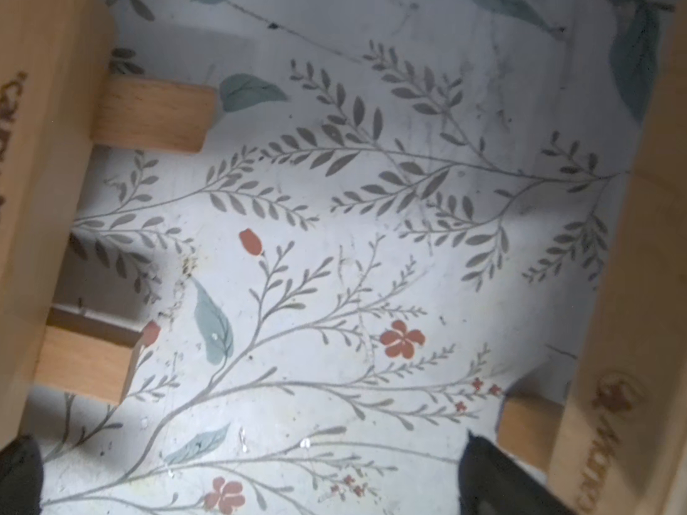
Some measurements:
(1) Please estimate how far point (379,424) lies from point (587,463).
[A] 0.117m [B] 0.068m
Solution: B
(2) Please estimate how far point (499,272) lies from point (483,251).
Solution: 0.009m
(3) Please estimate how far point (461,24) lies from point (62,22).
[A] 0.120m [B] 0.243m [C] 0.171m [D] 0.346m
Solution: A
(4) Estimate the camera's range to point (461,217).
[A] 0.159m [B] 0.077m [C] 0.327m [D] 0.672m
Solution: A
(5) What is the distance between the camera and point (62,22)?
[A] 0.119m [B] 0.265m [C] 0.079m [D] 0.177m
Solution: C
